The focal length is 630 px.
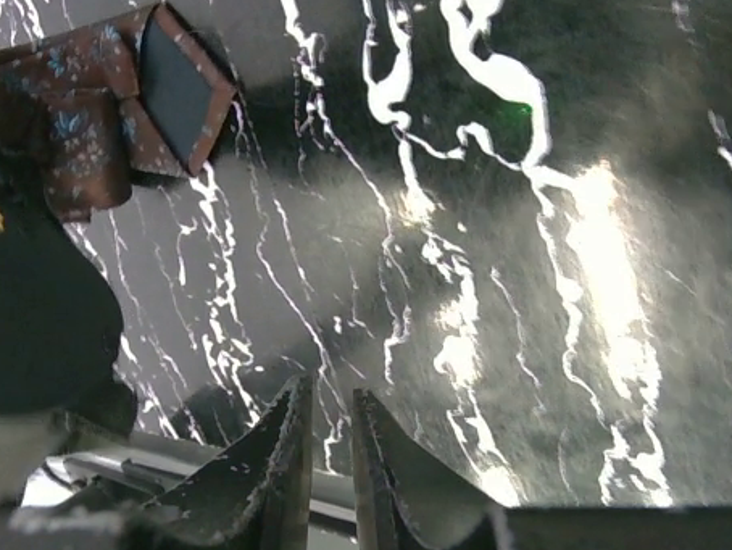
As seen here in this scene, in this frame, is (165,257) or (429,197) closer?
(429,197)

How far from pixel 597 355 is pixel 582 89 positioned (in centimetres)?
8.7

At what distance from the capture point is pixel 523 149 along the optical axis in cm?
20.7

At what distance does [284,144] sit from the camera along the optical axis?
10.71 inches

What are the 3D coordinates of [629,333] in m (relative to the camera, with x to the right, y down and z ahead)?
(0.085, 0.019, 0.207)

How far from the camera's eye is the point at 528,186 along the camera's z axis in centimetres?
21.0

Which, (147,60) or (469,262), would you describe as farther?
(147,60)

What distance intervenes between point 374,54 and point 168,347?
25.6 cm

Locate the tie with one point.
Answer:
(79,105)

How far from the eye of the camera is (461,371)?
0.844 ft

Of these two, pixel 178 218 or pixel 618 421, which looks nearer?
pixel 618 421

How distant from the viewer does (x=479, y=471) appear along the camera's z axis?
272 mm

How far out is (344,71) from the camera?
0.239 meters

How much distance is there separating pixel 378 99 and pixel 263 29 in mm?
61

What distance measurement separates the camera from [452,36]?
0.207 m

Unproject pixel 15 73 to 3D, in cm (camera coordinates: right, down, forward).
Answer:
(-18.6, -10.7, 32.9)

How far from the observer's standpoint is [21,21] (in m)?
0.369

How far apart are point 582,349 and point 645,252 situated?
4.2 cm
